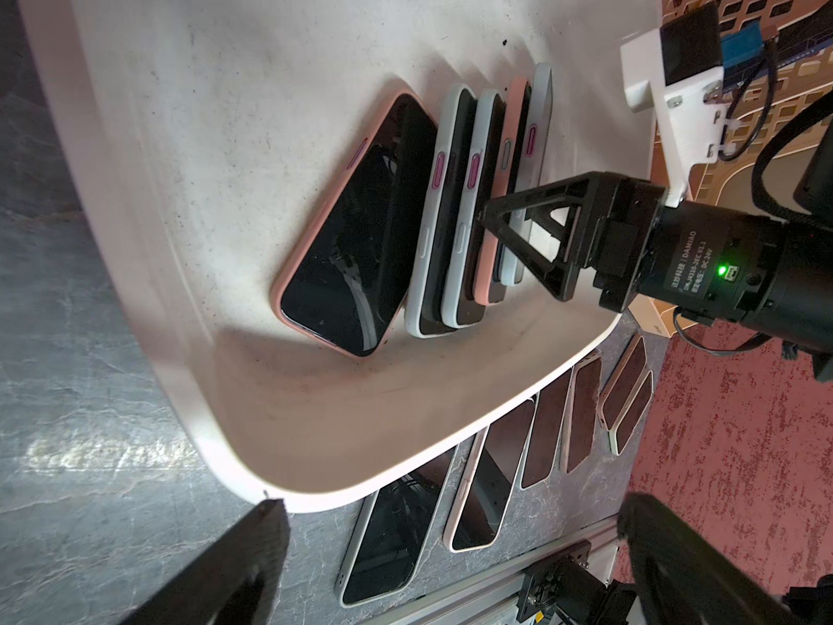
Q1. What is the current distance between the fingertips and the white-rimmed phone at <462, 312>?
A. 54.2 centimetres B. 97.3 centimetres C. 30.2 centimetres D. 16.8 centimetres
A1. D

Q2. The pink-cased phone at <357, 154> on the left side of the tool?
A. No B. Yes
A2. B

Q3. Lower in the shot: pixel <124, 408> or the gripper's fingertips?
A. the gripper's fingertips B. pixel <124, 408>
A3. A

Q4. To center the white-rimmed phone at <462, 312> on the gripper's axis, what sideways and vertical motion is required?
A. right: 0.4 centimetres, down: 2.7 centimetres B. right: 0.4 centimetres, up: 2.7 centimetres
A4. A

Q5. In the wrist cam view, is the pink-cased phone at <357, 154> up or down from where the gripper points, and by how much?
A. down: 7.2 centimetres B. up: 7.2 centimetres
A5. B

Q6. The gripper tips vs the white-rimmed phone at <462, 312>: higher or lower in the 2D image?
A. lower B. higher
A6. A

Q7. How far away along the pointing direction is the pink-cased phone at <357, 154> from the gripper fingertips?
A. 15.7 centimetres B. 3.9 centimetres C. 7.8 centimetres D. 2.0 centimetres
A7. A

